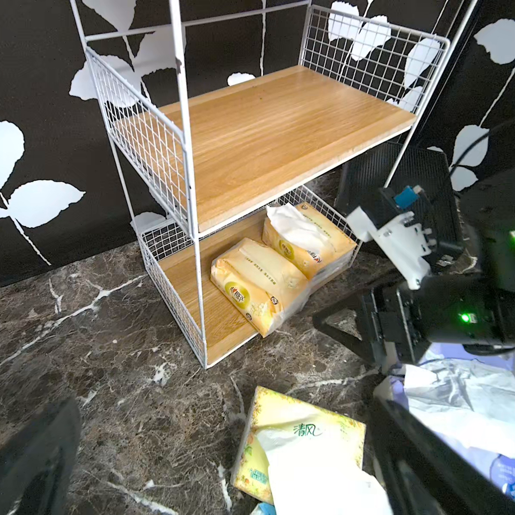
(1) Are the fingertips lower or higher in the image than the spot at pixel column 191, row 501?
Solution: higher
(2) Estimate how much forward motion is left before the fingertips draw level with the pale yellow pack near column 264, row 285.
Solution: 10.7 in
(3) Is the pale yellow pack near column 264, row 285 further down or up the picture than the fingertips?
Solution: up
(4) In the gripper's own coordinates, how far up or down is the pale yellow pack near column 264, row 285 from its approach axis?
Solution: down 5.2 in
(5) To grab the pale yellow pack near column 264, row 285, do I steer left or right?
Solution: right
